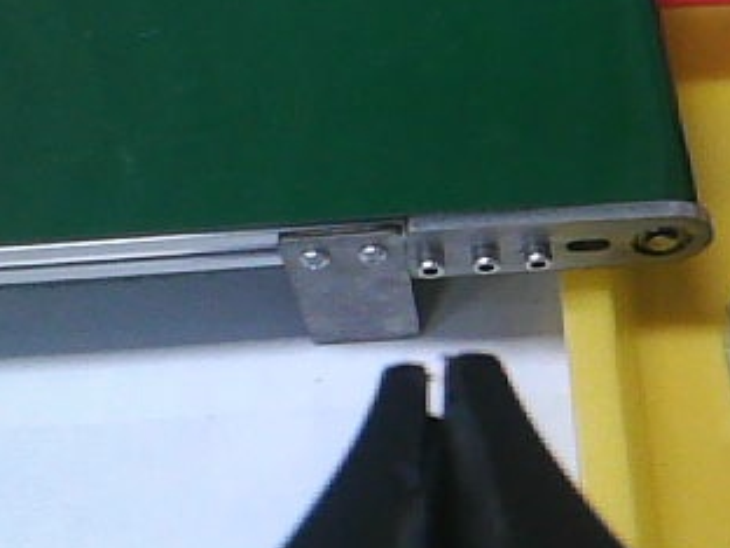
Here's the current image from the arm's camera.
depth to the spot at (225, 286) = 15 in.
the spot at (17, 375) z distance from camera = 15 in.
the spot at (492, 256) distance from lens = 12 in.
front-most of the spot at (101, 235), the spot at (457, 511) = The spot at (457, 511).
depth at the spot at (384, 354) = 14 in.
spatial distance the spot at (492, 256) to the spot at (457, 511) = 8 in.
